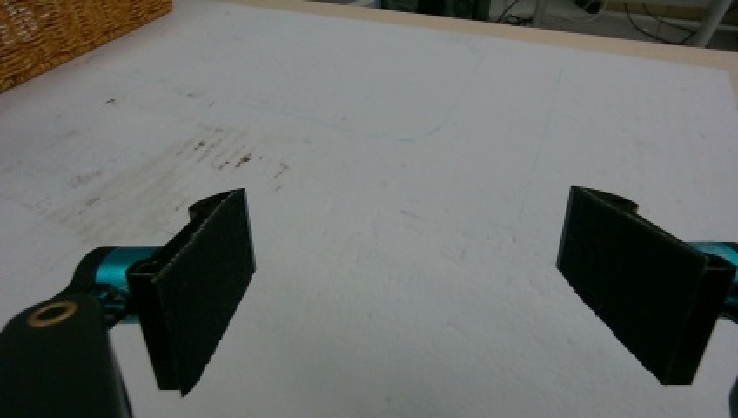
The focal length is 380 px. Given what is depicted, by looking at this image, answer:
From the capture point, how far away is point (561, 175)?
244 millimetres

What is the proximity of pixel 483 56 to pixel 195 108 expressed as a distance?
0.27m

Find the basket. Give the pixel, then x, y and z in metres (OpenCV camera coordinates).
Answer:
(77, 26), at (-0.318, -0.198, 0.410)

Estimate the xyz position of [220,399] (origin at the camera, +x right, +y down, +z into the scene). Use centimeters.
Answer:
(-6.4, 8.2, 16.2)

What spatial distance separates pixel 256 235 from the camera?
0.738 feet

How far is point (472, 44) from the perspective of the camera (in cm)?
38.4

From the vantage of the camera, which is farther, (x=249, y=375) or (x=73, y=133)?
(x=73, y=133)

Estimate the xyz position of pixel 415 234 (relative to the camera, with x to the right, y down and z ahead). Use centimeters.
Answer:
(2.7, 1.5, 21.8)

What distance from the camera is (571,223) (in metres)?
0.10

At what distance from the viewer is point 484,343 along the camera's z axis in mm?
172

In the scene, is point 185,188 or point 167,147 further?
point 167,147

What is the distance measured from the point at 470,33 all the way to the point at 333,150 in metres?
0.23

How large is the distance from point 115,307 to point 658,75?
41.0 centimetres

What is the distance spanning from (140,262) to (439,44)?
384 mm

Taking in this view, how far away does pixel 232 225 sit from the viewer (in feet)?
0.30

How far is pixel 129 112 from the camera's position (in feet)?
1.10

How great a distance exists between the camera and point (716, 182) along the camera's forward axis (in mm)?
232

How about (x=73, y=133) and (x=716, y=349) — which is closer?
(x=716, y=349)
